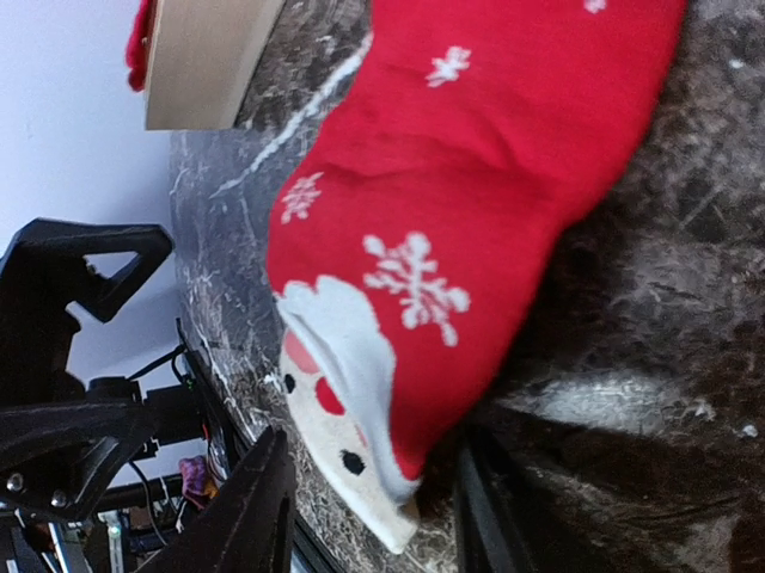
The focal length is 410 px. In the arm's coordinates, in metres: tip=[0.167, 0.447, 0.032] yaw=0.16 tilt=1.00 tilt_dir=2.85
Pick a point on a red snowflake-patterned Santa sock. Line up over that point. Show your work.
Red snowflake-patterned Santa sock: pixel (493, 118)
Spot straight below the gripper: (384, 429)
Offset right in the image ≈ 0.016 m
Offset up in the image ≈ 0.060 m
Image right, in the arm's axes = (cos(yaw), sin(yaw)) = (cos(0.16), sin(0.16)) = (0.987, 0.159)
Image up, in the arm's axes = (-sin(yaw), cos(yaw)) = (-0.159, 0.987)
Move = offset right * image right + offset up * image up = 0.016 * (0.987, 0.159) + 0.060 * (-0.159, 0.987) = (0.006, 0.062) m
New position = tip + move = (0.167, 0.447) + (0.006, 0.062) = (0.173, 0.509) m
Length of the move = sqrt(0.006^2 + 0.062^2) = 0.062 m
Lined up already (within 0.02 m)? 0.062 >= 0.02, so no
